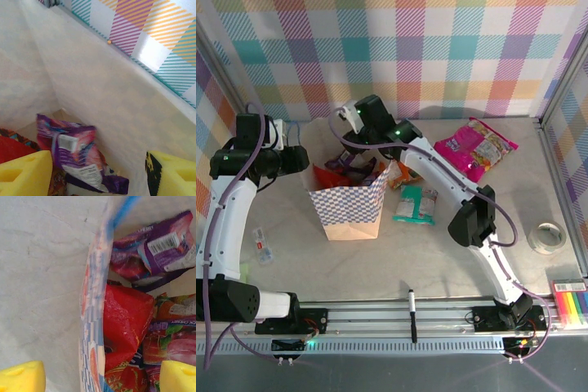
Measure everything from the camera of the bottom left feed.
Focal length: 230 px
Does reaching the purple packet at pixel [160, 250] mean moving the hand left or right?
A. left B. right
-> B. right
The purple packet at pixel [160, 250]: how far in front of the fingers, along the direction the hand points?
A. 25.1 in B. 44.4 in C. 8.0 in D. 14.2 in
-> C. 8.0 in
